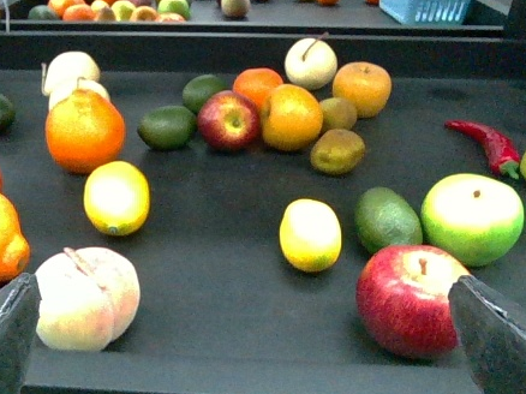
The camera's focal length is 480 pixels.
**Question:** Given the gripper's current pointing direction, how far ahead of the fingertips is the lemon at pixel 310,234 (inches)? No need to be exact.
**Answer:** 11 inches

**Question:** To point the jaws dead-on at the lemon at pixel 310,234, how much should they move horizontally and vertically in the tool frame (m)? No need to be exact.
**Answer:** 0.09 meters to the right, then 0.18 meters down

